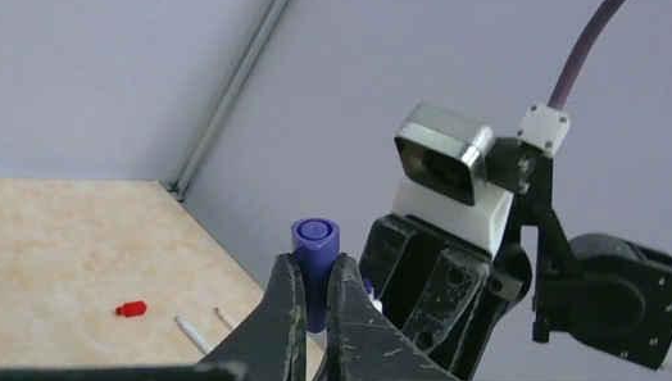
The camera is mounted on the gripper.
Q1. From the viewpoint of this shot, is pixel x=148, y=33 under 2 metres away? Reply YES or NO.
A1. YES

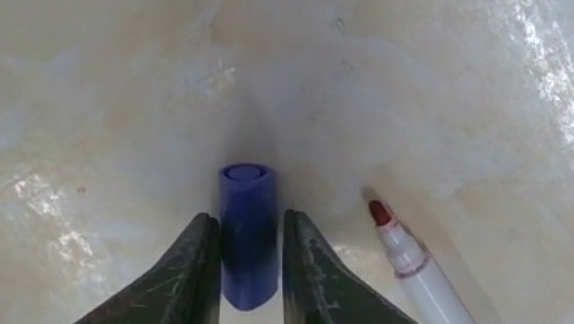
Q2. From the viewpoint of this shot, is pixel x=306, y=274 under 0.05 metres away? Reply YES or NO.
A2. NO

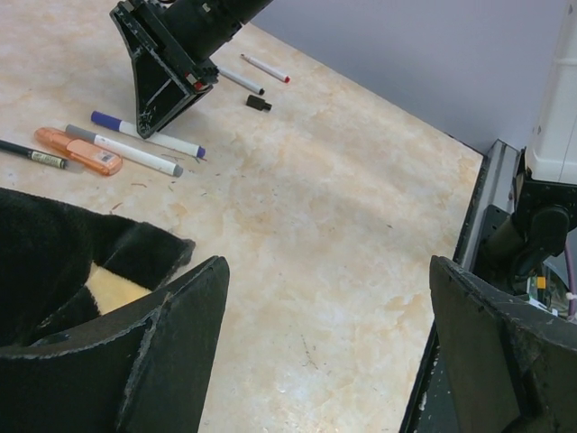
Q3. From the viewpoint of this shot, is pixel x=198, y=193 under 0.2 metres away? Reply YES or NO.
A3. NO

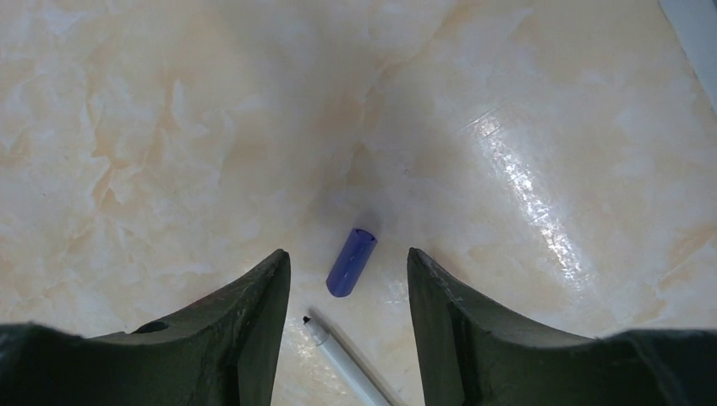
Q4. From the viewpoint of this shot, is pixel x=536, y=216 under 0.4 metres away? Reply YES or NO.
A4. YES

